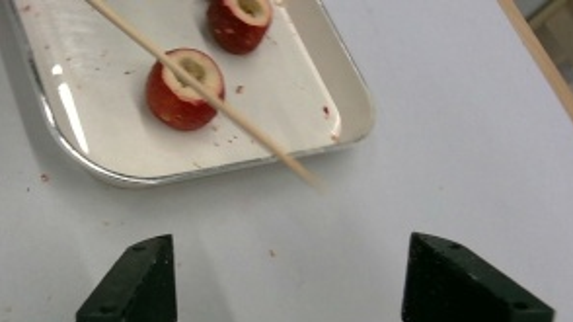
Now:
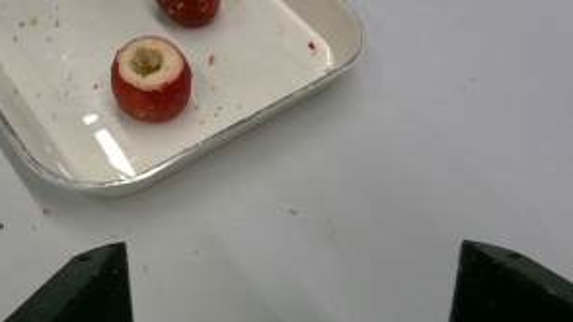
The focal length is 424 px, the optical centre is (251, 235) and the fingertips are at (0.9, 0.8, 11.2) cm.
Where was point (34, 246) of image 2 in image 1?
[22, 208]
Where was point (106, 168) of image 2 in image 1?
[117, 157]
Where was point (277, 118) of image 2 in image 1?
[282, 164]
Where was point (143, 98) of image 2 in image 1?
[175, 105]
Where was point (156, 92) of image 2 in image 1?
[191, 105]
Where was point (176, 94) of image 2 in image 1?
[205, 113]
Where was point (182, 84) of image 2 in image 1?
[214, 106]
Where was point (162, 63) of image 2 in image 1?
[203, 80]
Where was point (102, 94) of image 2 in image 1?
[131, 83]
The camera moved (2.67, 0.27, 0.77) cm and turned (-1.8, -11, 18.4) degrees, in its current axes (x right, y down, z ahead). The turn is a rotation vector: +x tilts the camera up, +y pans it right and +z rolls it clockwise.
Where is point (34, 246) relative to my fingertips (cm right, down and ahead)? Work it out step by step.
Match in image 1: (22, 208)
Lens distortion: small
With the camera's turn undone = (22, 208) rotated by (1.8, 11, -18.4) degrees = (118, 253)
Parallax in x = 118 - 34 = 84 px
Pixels from centre = 118 - 251 = -133 px
Depth = (focal length * move right - pixels from centre * move ahead) / parallax = (424 * 2.67 - (-133) * 0.77) / 84 = (1132.08 - (-102.41)) / 84 = 1234.49 / 84 = 14.7 cm
Right of the camera = (x - centre x) * depth / focal length = (34 - 251) * 14.7 / 424 = -7.5 cm
Down from the camera = (y - centre y) * depth / focal length = (246 - 235) * 14.7 / 424 = 0.4 cm
Offset = (right, down, depth) - fingertips = (-7.5, 0.4, 14.7) - (0.9, 0.8, 11.2) = (-8.4, -0.4, 3.5) cm
Is that point where the fingertips would close? no
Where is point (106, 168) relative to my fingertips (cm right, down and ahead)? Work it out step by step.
Match in image 1: (117, 157)
Lens distortion: small
With the camera's turn undone = (117, 157) rotated by (1.8, 11, -18.4) degrees = (182, 179)
Parallax in x = 182 - 106 = 76 px
Pixels from centre = 182 - 251 = -69 px
Depth = (focal length * move right - pixels from centre * move ahead) / parallax = (424 * 2.67 - (-69) * 0.77) / 76 = (1132.08 - (-53.13)) / 76 = 1185.21 / 76 = 15.6 cm
Right of the camera = (x - centre x) * depth / focal length = (106 - 251) * 15.6 / 424 = -5.3 cm
Down from the camera = (y - centre y) * depth / focal length = (168 - 235) * 15.6 / 424 = -2.5 cm
Offset = (right, down, depth) - fingertips = (-5.3, -2.5, 15.6) - (0.9, 0.8, 11.2) = (-6.2, -3.3, 4.4) cm
Is that point where the fingertips would close? no
